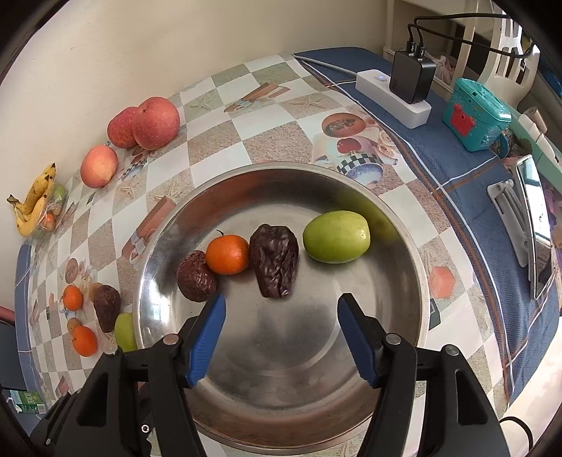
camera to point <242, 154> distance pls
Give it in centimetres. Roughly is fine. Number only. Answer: 21
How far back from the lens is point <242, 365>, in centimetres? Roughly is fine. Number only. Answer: 15
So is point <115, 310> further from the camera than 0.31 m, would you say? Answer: nope
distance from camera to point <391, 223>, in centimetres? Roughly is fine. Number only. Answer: 14
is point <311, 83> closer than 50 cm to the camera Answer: yep
